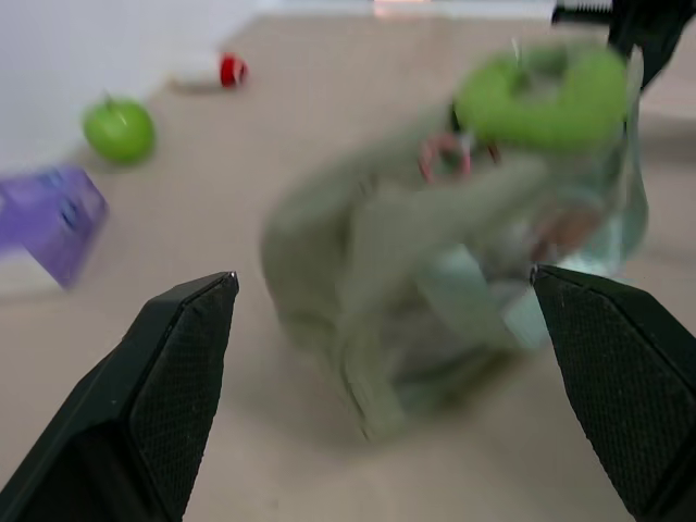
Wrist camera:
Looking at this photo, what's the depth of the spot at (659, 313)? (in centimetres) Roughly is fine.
Close to 7 centimetres.
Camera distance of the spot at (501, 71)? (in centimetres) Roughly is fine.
About 19 centimetres from the camera.
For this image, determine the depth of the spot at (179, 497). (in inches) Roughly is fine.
Depth: 3 inches.
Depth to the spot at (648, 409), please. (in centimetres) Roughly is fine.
Roughly 6 centimetres from the viewpoint.
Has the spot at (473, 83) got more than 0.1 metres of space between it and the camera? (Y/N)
Y
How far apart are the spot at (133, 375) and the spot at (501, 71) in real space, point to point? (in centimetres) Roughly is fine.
Straight line: 19 centimetres.
